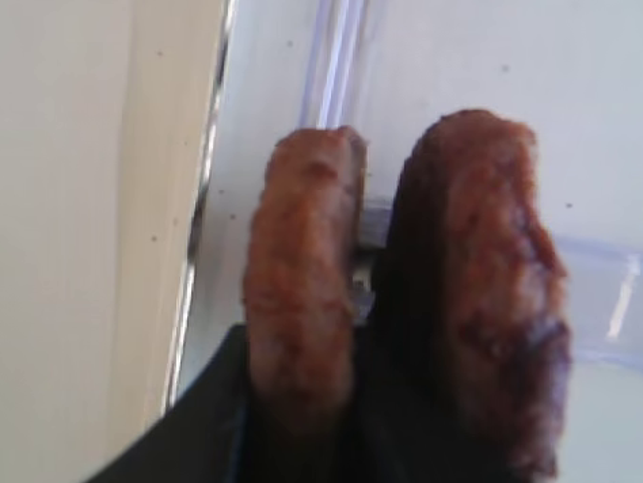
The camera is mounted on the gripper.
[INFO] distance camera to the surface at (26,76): 167 millimetres
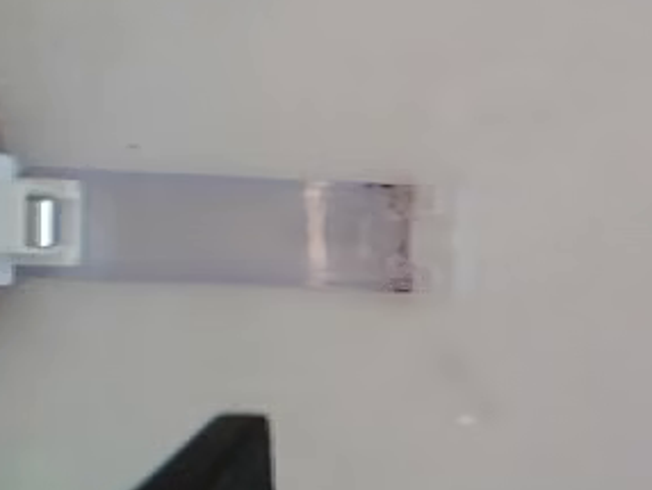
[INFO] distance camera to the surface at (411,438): 345 millimetres
